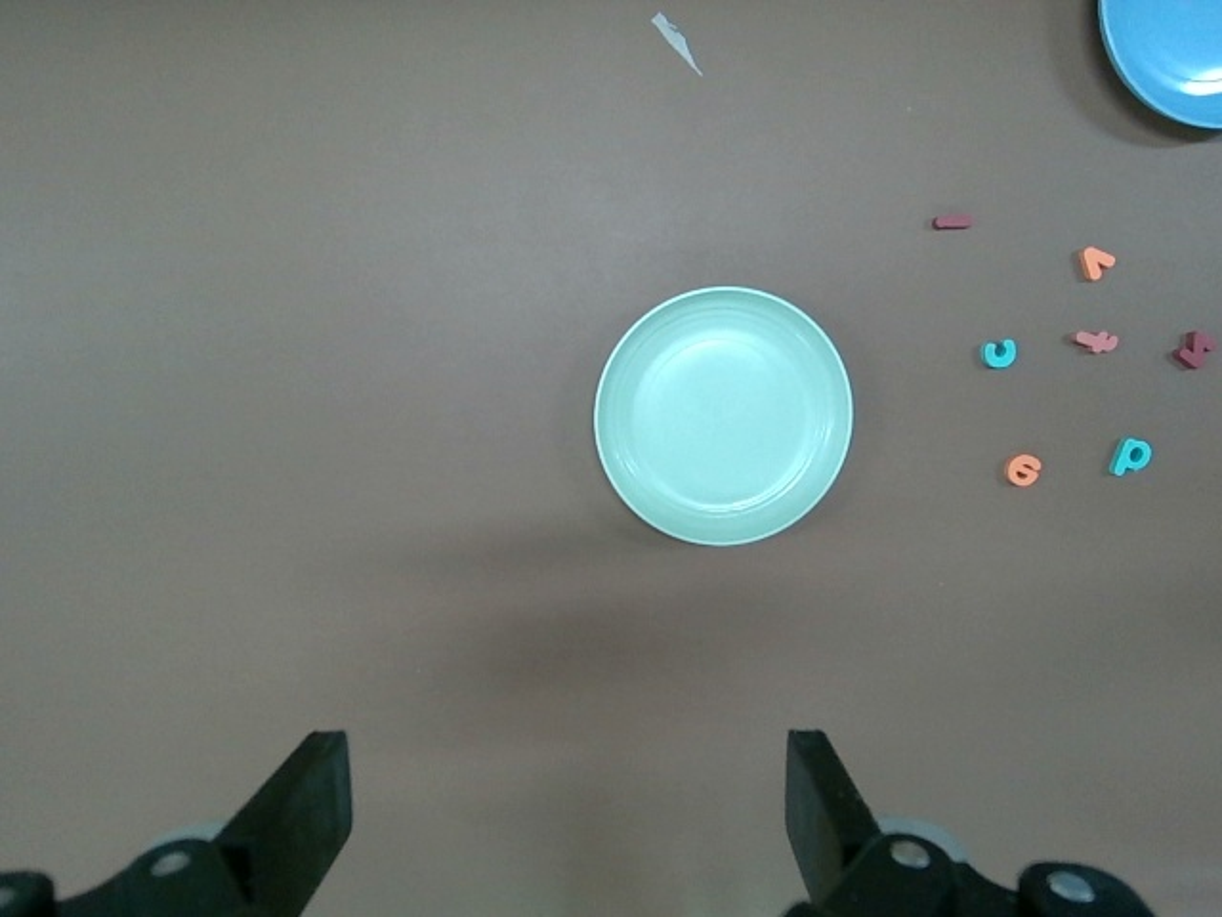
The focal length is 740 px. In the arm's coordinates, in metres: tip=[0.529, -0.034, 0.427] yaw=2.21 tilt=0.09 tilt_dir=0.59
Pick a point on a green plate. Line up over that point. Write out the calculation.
Green plate: at (722, 405)
Going straight down, the gripper lands at: (605, 453)
Error right in the image ≈ 0.092 m
Error up in the image ≈ 0.032 m
Image right, in the arm's axes = (cos(yaw), sin(yaw)) = (cos(2.21), sin(2.21)) = (-0.597, 0.803)
Image up, in the arm's axes = (-sin(yaw), cos(yaw)) = (-0.803, -0.597)
Move = error right × image right + error up × image up = 0.092 × (-0.597, 0.803) + 0.032 × (-0.803, -0.597) = (-0.081, 0.055) m
Goal = tip + move = (0.529, -0.034) + (-0.081, 0.055) = (0.448, 0.021) m
Length of the move = √((-0.081)² + 0.055²) = 0.098 m
Already lined up (within 0.02 m)? 0.098 ≥ 0.02, so no
